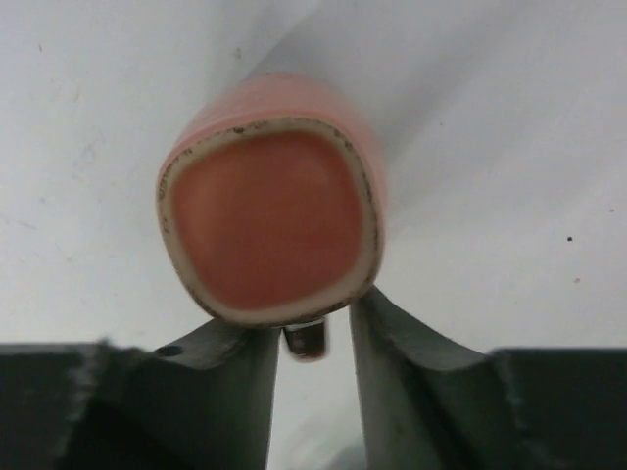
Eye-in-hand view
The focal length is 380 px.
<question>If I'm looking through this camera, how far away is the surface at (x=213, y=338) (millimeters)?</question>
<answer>84 mm</answer>
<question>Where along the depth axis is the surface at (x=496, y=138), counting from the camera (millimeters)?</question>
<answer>157 mm</answer>
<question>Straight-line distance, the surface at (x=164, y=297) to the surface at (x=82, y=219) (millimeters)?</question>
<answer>48 mm</answer>
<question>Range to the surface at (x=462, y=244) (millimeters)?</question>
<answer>171 mm</answer>
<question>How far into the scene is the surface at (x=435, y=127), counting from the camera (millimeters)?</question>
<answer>155 mm</answer>
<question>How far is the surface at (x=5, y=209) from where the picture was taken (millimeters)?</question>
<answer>159 mm</answer>
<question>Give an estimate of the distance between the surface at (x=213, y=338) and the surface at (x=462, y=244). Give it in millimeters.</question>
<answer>125 mm</answer>
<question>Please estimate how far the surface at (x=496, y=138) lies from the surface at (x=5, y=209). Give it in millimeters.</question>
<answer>207 mm</answer>
